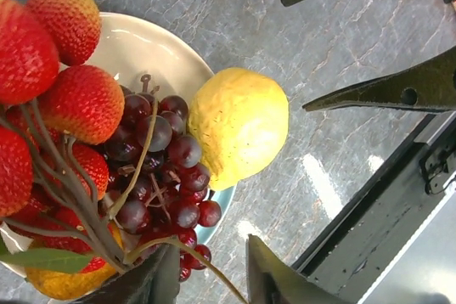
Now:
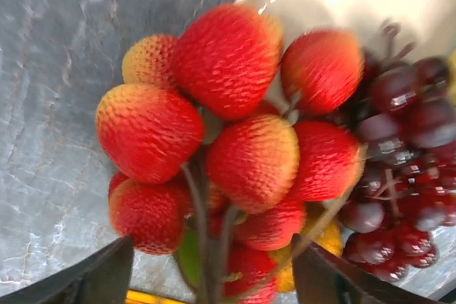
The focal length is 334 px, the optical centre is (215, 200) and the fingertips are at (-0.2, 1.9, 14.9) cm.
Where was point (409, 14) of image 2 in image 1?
[162, 71]
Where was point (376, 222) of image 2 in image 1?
[138, 217]
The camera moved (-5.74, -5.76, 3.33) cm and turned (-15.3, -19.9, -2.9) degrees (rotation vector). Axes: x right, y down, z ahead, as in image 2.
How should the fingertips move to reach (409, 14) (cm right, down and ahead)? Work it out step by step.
In image 1: (162, 71)
Lens distortion: small
Without the rotation = (162, 71) rotated by (15.3, 19.9, 2.9) degrees = (291, -49)
Shift in x = 291 − 409 = -118 px
Pixels from centre = 291 − 215 = 76 px
Depth = (focal length × move right − pixels from centre × move ahead) / shift = (334 × (-5.74) − 76 × 3.33) / (-118) = (-1917.16 − 253.08) / (-118) = -2170.24 / (-118) = 18.4 cm
Right of the camera ≈ 10.9 cm
Down from the camera ≈ -10.4 cm
From the fingertips = (right, down, depth) − fingertips = (10.9, -10.4, 18.4) − (-0.2, 1.9, 14.9) = (11.1, -12.3, 3.5) cm
Between the fingers? no
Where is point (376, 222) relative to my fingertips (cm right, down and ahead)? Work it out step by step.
In image 1: (138, 217)
Lens distortion: small
Without the rotation = (138, 217) rotated by (15.3, 19.9, 2.9) degrees = (257, 125)
Shift in x = 257 − 376 = -119 px
Pixels from centre = 257 − 215 = 42 px
Depth = (focal length × move right − pixels from centre × move ahead) / shift = (334 × (-5.74) − 42 × 3.33) / (-119) = (-1917.16 − 139.86) / (-119) = -2057.02 / (-119) = 17.3 cm
Right of the camera = (x − centre x) × depth / focal length = (376 − 215) × 17.3 / 334 = 8.3 cm
Down from the camera = (y − centre y) × depth / focal length = (222 − 200) × 17.3 / 334 = 1.1 cm
From the fingertips = (right, down, depth) − fingertips = (8.3, 1.1, 17.3) − (-0.2, 1.9, 14.9) = (8.5, -0.8, 2.4) cm
Between the fingers? no
